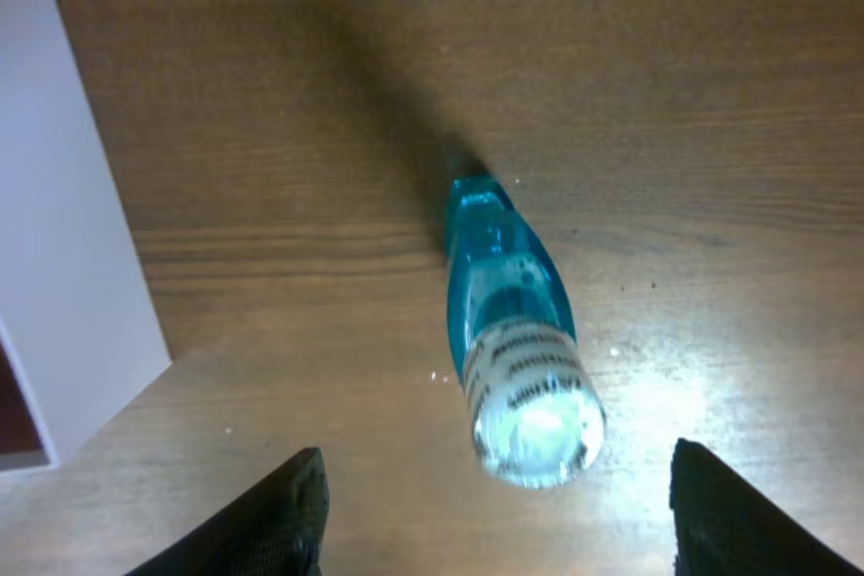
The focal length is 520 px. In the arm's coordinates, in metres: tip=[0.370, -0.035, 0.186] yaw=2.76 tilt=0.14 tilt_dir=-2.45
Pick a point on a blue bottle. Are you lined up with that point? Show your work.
Blue bottle: pixel (525, 383)
Where the gripper would land: (471, 405)
Error right in the image ≈ 0.012 m
Error up in the image ≈ 0.007 m
Image right, in the arm's axes = (cos(yaw), sin(yaw)) = (cos(2.76), sin(2.76)) = (-0.928, 0.372)
Image up, in the arm's axes = (-sin(yaw), cos(yaw)) = (-0.372, -0.928)
Move = error right × image right + error up × image up = 0.012 × (-0.928, 0.372) + 0.007 × (-0.372, -0.928) = (-0.014, -0.002) m
New position = tip + move = (0.370, -0.035) + (-0.014, -0.002) = (0.356, -0.037) m
Distance to move = √((-0.014)² + (-0.002)²) = 0.014 m
Lined up (within 0.02 m)? 0.014 < 0.02, so yes
